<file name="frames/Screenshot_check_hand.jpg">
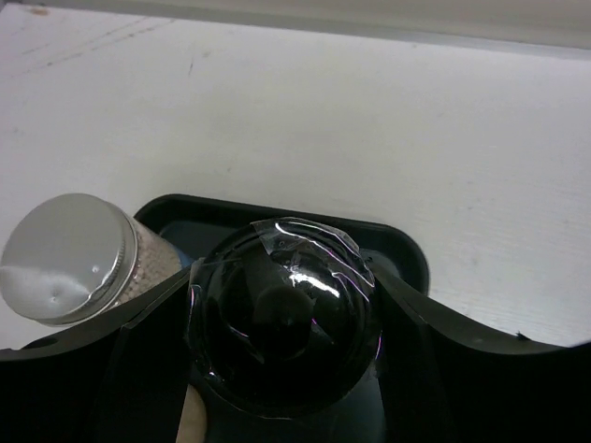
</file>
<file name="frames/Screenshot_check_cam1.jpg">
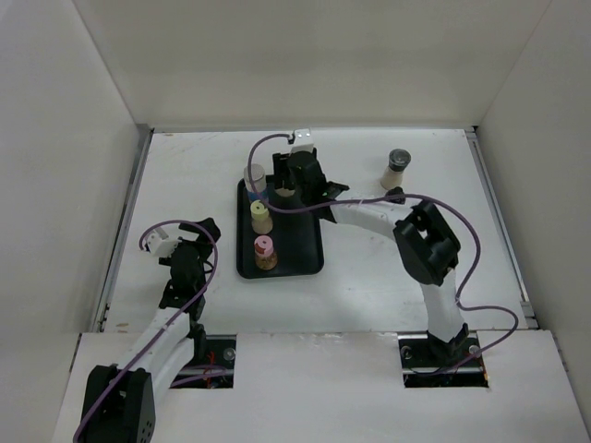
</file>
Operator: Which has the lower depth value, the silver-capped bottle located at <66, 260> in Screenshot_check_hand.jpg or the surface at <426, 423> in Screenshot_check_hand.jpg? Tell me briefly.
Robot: That would be the surface at <426, 423> in Screenshot_check_hand.jpg.
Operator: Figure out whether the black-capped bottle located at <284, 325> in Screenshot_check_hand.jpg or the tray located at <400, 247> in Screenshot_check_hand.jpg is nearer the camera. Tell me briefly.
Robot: The black-capped bottle, it seems.
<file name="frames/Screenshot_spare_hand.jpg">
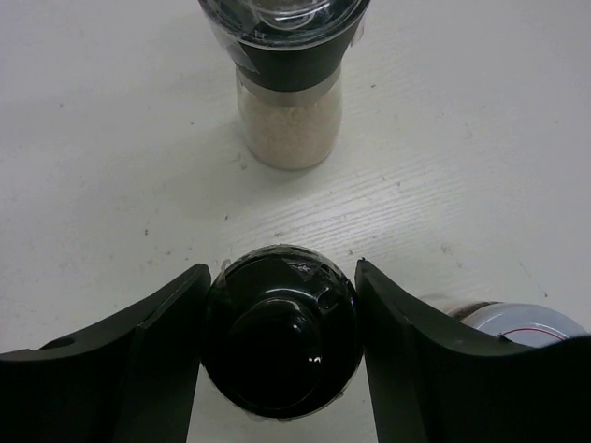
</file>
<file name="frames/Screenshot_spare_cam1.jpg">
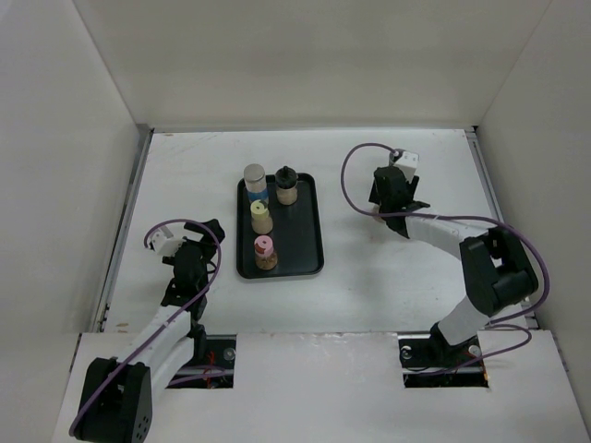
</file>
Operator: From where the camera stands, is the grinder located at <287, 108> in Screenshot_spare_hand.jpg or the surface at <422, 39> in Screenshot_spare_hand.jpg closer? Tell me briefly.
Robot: Closer: the grinder located at <287, 108> in Screenshot_spare_hand.jpg
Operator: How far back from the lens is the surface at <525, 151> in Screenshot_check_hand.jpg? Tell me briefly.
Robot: It's about 30.4 centimeters away.
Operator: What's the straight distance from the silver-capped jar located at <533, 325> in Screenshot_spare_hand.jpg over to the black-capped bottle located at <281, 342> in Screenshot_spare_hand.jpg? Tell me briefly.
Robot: Best guess: 9.9 centimeters.
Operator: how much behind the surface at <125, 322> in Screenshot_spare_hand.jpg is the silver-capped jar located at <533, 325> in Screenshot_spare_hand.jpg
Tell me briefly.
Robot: About 4.7 centimeters further away.
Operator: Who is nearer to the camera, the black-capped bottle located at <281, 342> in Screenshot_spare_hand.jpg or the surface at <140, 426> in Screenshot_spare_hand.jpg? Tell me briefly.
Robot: The surface at <140, 426> in Screenshot_spare_hand.jpg is closest.
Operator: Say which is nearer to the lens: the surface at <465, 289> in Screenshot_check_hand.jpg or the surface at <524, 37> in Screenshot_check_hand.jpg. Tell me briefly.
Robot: The surface at <465, 289> in Screenshot_check_hand.jpg.
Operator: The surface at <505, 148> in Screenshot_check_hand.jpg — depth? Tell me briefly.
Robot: Somewhere near 30.7 centimeters.
